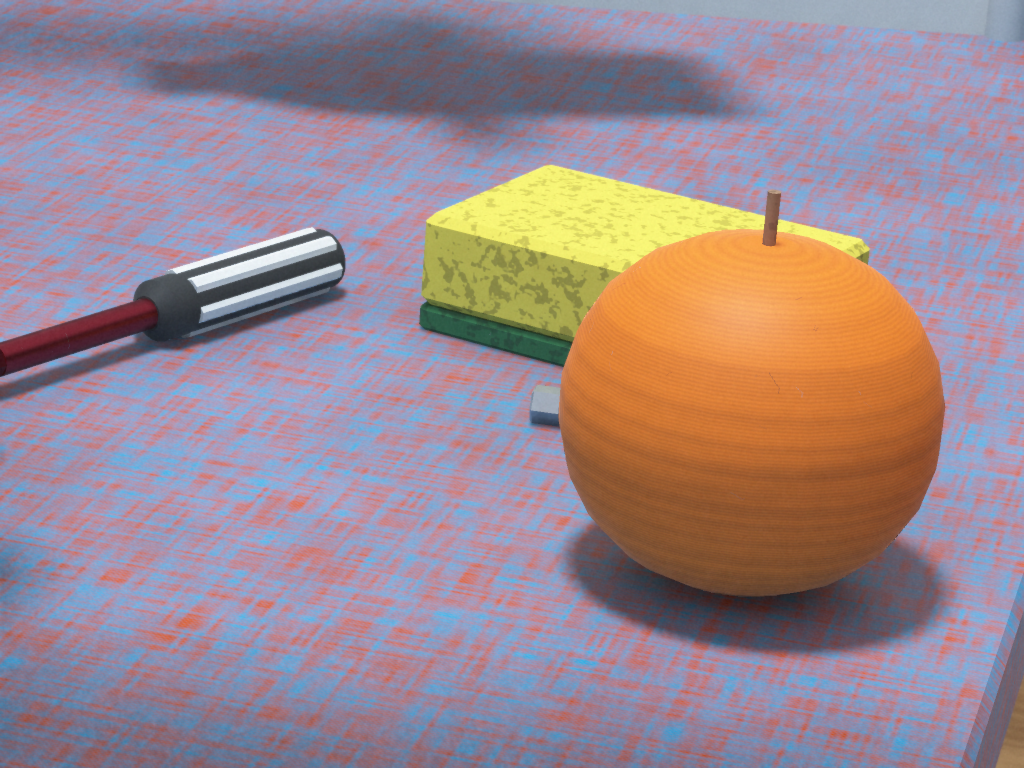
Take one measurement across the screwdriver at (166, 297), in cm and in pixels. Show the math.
Physical size ≈ 1.4 cm
Endpoints: (160, 276), (178, 336)
Size in pixels = sqrt((178 - 160)^2 + (336 - 276)^2) = 63 px
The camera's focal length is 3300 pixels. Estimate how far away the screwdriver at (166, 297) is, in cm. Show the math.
Depth = focal length * physical size / size in pixels = 3300 * 1.4 / 63 = 73.3 cm
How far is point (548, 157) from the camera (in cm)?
89.0
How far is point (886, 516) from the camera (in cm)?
60.4
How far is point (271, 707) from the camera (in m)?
0.566
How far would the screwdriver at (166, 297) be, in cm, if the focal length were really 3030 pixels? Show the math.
Depth = focal length * physical size / size in pixels = 3030 * 1.4 / 63 = 67.3 cm
